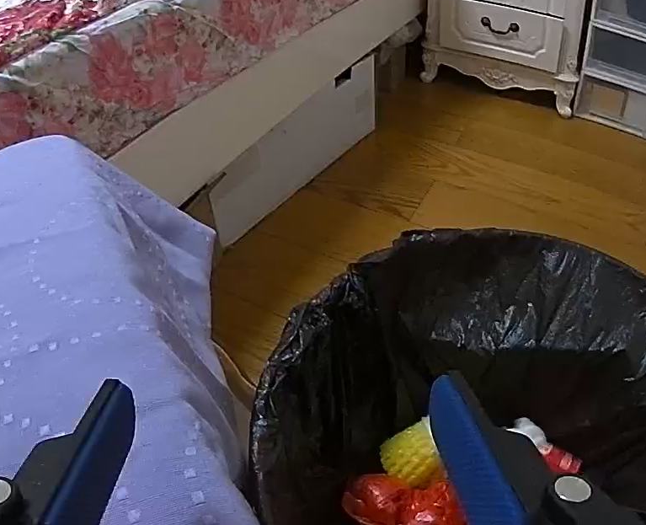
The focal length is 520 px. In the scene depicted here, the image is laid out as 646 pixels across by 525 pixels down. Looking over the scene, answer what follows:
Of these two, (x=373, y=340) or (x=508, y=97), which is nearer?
(x=373, y=340)

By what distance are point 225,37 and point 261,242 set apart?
1.606 ft

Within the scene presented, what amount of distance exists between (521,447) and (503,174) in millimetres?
1348

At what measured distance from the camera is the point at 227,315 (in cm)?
101.7

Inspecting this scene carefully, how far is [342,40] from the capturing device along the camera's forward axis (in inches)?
46.59

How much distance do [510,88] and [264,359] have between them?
134.3cm

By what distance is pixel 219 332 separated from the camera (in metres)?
0.992

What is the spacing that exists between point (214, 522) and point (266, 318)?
2.909 ft

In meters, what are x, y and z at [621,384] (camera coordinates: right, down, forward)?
(0.187, 0.075, 0.277)

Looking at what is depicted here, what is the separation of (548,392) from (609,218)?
1077mm

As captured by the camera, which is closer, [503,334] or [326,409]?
[326,409]

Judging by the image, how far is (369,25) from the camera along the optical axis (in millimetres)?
1288

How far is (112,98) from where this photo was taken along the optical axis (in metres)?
0.654

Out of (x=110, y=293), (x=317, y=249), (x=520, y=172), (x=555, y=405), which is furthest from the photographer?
(x=520, y=172)

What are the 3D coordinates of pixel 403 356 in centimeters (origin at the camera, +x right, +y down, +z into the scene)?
(5.2, 6.0, 32.3)

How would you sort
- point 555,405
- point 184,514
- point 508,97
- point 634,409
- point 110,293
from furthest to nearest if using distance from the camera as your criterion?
point 508,97 > point 555,405 > point 634,409 > point 110,293 > point 184,514

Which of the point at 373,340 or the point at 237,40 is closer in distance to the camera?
the point at 373,340

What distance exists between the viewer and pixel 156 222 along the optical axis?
335 mm

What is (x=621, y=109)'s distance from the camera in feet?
4.805

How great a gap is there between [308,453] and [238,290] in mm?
810

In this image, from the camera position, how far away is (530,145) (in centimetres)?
142.8

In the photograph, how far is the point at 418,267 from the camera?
31.4 cm

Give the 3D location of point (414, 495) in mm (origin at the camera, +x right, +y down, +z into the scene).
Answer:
(57, 140, 287)
